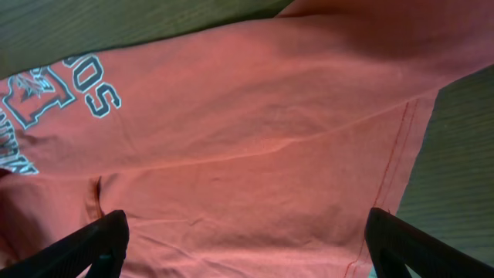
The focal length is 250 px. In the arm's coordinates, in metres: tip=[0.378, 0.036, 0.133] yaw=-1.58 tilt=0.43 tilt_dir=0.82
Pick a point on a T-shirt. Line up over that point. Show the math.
T-shirt: at (235, 130)
Where the gripper would land: (295, 154)
Error right in the picture ≈ -0.058 m
Error up in the picture ≈ 0.019 m
Picture right, in the arm's axes = (cos(yaw), sin(yaw)) = (cos(-1.58), sin(-1.58)) = (-0.009, -1.000)
Picture up, in the arm's axes = (-sin(yaw), cos(yaw)) = (1.000, -0.009)
Move = error right · picture right + error up · picture up = -0.058 · (-0.009, -1.000) + 0.019 · (1.000, -0.009) = (0.020, 0.058) m
Target = tip + move = (0.378, 0.036) + (0.020, 0.058) = (0.398, 0.094) m
Distance to move = √(0.020² + 0.058²) = 0.061 m
Lined up to begin with (within 0.02 m)? 0.061 ≥ 0.02, so no
